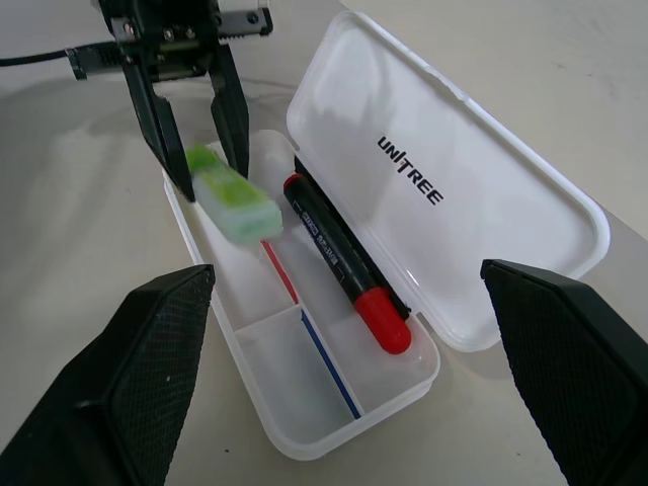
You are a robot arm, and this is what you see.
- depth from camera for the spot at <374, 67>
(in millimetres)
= 227
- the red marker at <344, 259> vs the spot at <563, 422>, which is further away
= red marker at <344, 259>
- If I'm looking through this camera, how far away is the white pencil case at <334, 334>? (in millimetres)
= 215
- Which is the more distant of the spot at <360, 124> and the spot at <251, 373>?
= spot at <360, 124>
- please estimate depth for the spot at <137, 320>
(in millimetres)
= 68
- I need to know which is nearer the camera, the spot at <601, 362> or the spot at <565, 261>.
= spot at <601, 362>
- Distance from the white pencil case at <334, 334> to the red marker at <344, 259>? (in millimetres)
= 41
